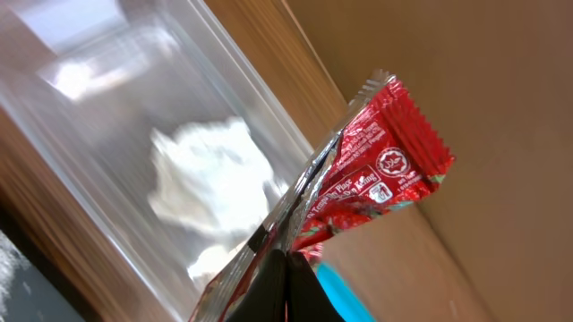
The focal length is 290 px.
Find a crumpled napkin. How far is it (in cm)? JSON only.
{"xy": [210, 182], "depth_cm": 35.8}
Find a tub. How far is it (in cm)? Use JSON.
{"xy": [99, 107], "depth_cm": 33.5}
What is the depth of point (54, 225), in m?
0.31
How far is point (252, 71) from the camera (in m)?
0.40
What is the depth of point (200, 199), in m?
0.35
